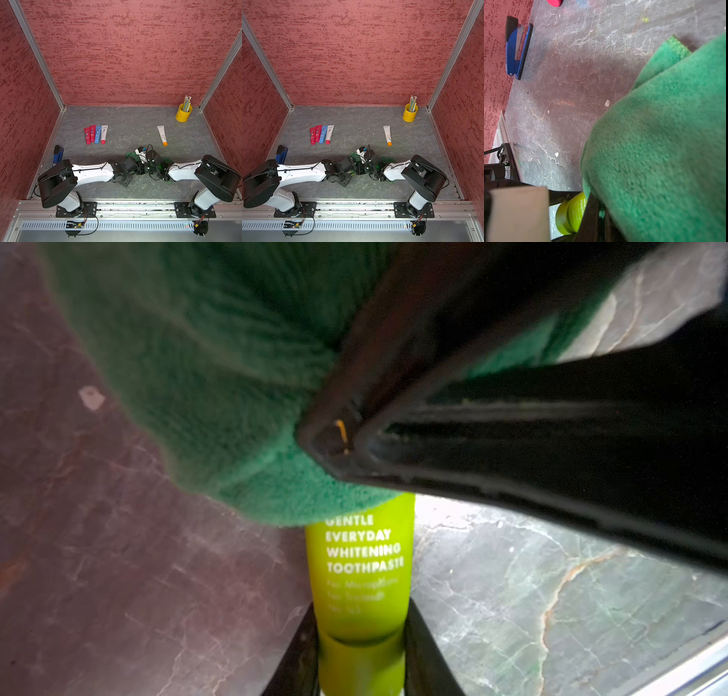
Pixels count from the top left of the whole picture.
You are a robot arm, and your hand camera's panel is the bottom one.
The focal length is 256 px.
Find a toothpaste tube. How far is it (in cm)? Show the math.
Pixel: (361, 575)
Edges: (312, 594), (409, 594)
Apparent size = 409 - 312 = 97 px
True size ≈ 2.9 cm
Distance from the camera = focal length * true size / apparent size = 256 * 2.9 / 97 = 7.7 cm
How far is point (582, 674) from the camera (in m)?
0.111
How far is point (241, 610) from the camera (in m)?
0.097
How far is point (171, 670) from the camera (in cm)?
10.0
